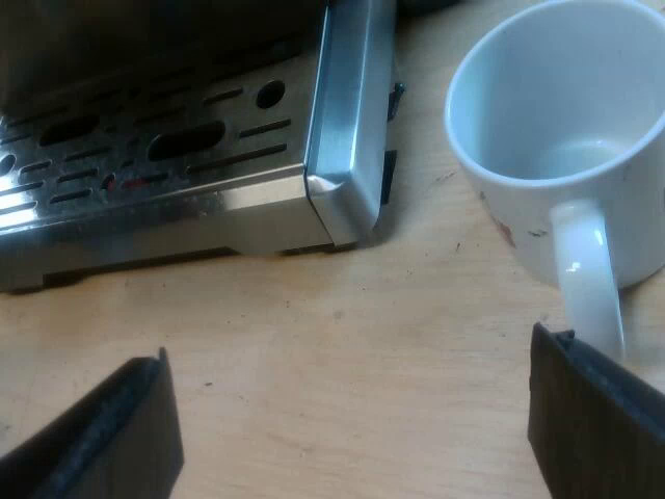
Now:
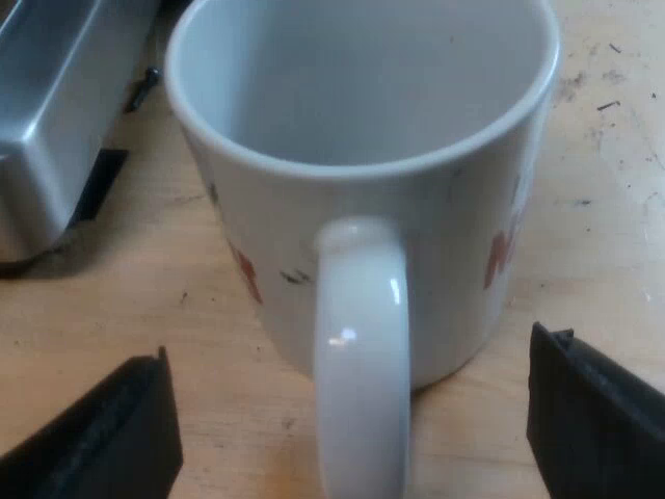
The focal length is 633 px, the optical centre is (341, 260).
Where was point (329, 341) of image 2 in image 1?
[566, 270]
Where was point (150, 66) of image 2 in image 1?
[397, 81]
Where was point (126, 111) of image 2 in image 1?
[388, 120]
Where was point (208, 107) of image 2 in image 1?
[469, 143]
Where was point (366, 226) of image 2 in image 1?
[577, 204]
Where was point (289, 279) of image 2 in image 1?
[534, 234]
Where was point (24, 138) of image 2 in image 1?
[350, 168]
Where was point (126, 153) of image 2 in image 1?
[395, 152]
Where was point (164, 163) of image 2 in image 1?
[422, 154]
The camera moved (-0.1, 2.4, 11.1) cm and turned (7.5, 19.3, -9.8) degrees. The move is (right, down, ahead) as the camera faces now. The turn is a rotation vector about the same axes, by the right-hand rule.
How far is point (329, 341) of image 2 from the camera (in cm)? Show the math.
In image 1: (566, 270)
Lens distortion: small
Without the rotation = (566, 270) rotated by (-7.5, -19.3, 9.8) degrees = (334, 370)
Disparity in y = 370 − 341 = 29 px
Pixels from centre = 370 − 260 = 110 px
Depth = (focal length × move down − pixels from centre × move ahead) / disparity = (633 × 2.4 − 110 × 11.1) / 29 = (1519.2 − 1221) / 29 = 298.2 / 29 = 10.3 cm
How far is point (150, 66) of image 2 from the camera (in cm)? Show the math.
In image 1: (397, 81)
Lens distortion: small
Without the rotation = (397, 81) rotated by (-7.5, -19.3, 9.8) degrees = (205, 159)
Disparity in y = 159 − 66 = 93 px
Pixels from centre = 159 − 260 = -101 px
Depth = (focal length × move down − pixels from centre × move ahead) / disparity = (633 × 2.4 − (-101) × 11.1) / 93 = (1519.2 − (-1121.1)) / 93 = 2640.3 / 93 = 28.4 cm
